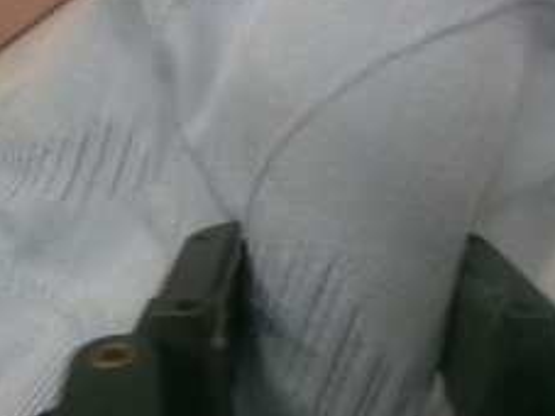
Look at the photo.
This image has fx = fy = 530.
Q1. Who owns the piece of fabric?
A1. I can't tell from the photo who owns it.

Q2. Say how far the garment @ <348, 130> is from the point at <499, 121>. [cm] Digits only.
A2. 2.4

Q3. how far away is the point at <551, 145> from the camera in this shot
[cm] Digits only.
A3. 11.8

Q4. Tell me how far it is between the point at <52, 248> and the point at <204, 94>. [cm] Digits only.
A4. 5.9

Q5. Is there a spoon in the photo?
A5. No, there's no spoon in view.

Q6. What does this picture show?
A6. A close-up, slightly blurry view of pale grey-blue knitted fabric with seams and ribbed lines, bunched up between two dark gripper fingers.

